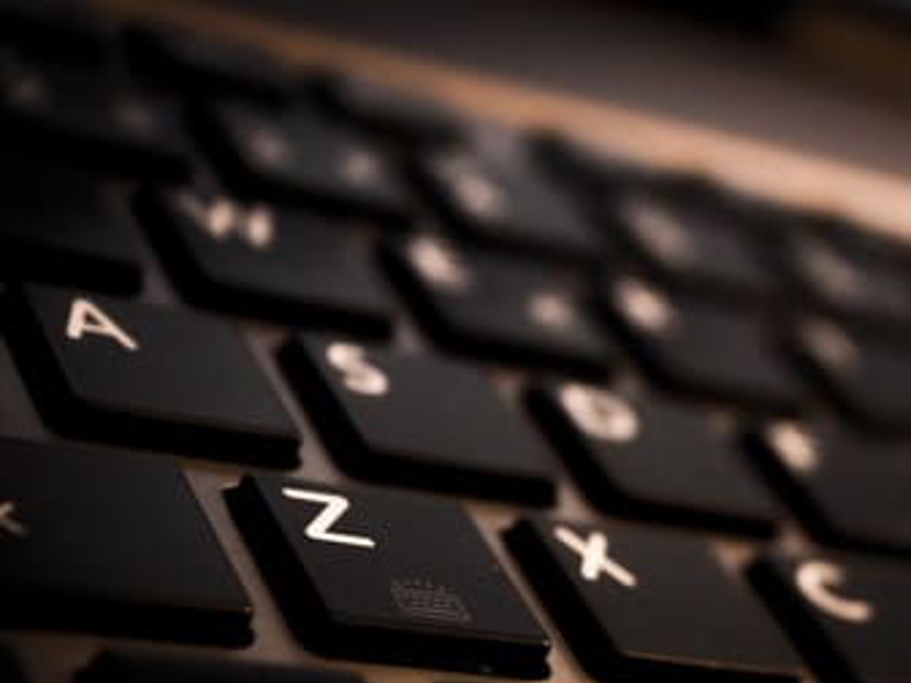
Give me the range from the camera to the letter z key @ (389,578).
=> That's 10.0 centimeters.
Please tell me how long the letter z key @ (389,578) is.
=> Approximately 1.5 centimeters.
